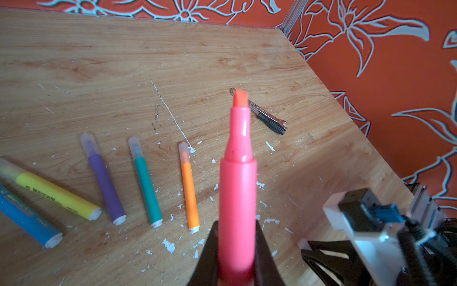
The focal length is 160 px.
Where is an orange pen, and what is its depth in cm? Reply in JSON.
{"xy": [188, 180], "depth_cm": 25.8}
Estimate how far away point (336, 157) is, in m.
0.42
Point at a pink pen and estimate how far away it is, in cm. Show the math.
Pixel: (241, 260)
Endpoints: (219, 187), (255, 187)
Apparent span = 255 - 219 = 36 px
Physical span ≈ 1.5 cm
Depth = focal length · physical span / apparent span = 160 · 1.5 / 36 = 6.7 cm
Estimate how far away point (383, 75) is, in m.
0.52
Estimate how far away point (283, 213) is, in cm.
30.1
